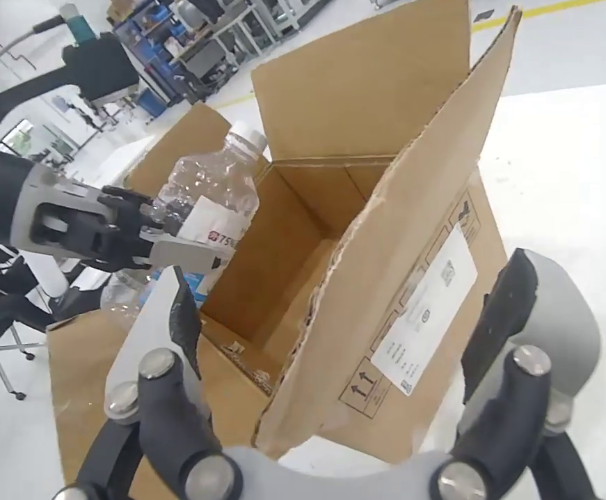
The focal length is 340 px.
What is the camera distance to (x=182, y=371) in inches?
3.34

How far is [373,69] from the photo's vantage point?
313 mm

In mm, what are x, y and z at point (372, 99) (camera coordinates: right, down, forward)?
(66, -148, 326)

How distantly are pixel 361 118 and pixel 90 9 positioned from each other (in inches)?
279.85

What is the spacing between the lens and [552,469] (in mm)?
65

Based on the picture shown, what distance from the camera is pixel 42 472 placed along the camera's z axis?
174.1cm

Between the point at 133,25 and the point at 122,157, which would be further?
the point at 133,25

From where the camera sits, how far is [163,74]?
550.6 centimetres

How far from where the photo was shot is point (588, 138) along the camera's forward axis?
0.418 meters

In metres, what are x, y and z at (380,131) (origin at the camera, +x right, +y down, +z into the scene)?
(0.076, -0.120, 0.335)

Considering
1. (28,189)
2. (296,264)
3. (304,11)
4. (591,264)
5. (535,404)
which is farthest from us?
(304,11)

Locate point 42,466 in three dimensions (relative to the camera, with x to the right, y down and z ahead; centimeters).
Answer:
(-137.5, 113.8, 177.1)

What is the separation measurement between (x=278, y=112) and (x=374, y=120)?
0.449 ft

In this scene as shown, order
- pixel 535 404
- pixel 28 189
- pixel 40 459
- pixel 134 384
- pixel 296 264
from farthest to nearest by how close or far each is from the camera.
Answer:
pixel 40 459, pixel 296 264, pixel 28 189, pixel 134 384, pixel 535 404

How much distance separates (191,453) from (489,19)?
2.754m

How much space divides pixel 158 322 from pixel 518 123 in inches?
24.18

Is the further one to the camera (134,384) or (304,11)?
(304,11)

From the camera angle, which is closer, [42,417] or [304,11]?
[42,417]

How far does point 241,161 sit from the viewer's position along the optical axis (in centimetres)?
27.0

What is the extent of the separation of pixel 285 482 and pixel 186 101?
6.067 metres

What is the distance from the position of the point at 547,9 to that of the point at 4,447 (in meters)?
4.273

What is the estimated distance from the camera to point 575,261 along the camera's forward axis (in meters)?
0.335

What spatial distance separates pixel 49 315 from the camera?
2409 millimetres
